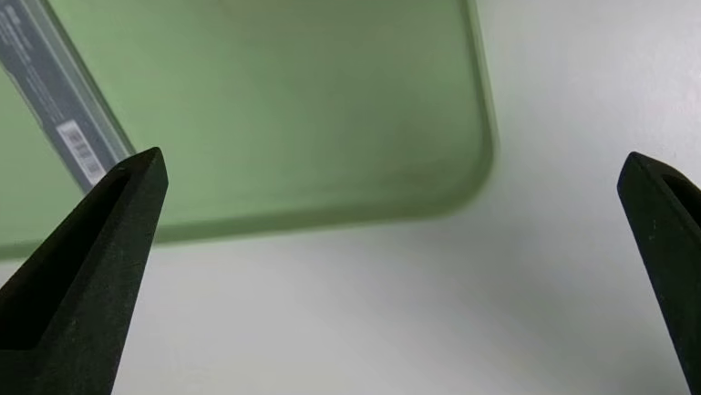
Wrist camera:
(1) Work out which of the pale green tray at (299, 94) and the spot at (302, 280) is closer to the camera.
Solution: The pale green tray at (299, 94).
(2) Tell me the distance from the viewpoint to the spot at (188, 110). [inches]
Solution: 11 in.
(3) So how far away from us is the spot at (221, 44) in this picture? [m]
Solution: 0.27 m.
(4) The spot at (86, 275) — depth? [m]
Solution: 0.08 m.
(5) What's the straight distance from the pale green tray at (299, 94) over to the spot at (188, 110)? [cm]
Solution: 6 cm.
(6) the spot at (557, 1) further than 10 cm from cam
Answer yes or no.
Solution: Yes.
